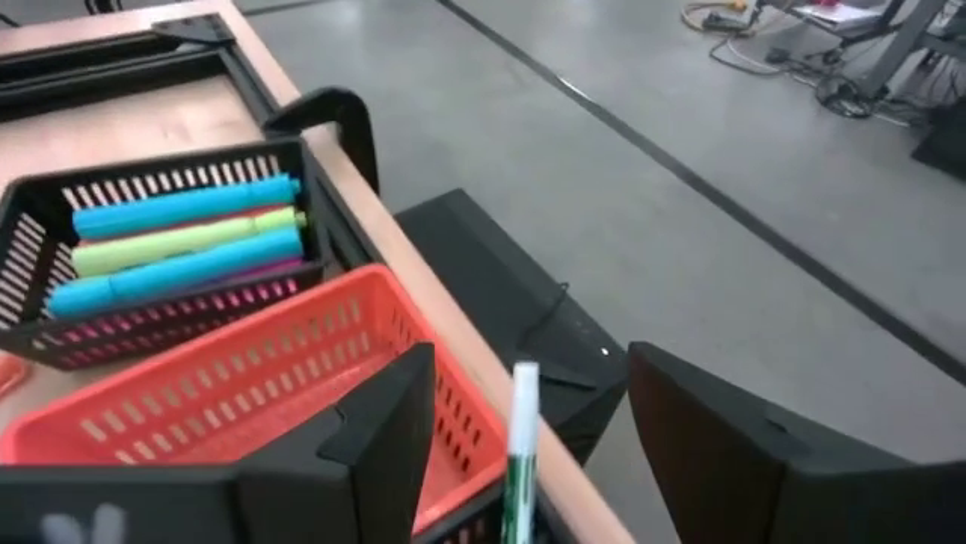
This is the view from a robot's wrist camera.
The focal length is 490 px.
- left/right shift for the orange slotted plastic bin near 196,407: Left: 13.7 cm
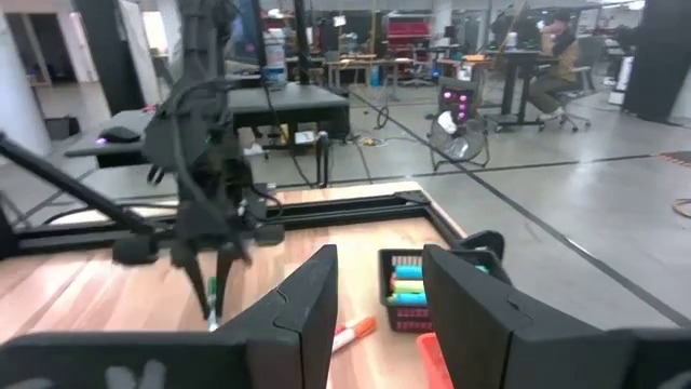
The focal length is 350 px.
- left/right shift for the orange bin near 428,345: Right: 6.7 cm
